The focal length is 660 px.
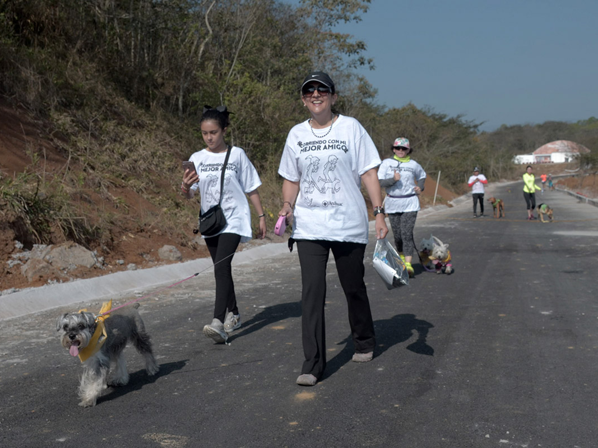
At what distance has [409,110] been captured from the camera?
5603cm

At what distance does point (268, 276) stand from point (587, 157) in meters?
76.2

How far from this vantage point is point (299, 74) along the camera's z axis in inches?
1090

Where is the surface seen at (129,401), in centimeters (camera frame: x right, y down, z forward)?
(-114, 120, 443)

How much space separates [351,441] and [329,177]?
6.27 feet

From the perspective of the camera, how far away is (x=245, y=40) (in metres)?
24.6

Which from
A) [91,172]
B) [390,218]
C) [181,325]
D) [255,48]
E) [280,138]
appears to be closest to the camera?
[181,325]

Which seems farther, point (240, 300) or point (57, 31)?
point (57, 31)

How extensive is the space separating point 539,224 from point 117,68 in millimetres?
13391

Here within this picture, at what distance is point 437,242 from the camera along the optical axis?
32.9 feet

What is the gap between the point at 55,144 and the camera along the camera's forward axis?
14.0 metres

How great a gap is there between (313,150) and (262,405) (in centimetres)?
182

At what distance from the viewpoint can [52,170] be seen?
1255cm

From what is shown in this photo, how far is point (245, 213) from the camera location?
246 inches

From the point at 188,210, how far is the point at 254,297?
6.43 metres

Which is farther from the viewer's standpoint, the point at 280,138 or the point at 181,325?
the point at 280,138

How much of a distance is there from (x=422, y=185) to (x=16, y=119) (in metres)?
8.89

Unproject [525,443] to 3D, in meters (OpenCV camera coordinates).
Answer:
(1.23, 1.19, 3.54)

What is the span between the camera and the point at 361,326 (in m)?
5.10

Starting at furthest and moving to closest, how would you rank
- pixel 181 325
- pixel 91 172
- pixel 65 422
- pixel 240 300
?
pixel 91 172, pixel 240 300, pixel 181 325, pixel 65 422

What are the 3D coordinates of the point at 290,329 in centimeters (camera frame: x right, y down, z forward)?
(-9, 104, 646)

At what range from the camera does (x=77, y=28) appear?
17894mm

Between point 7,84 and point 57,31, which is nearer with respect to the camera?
point 7,84
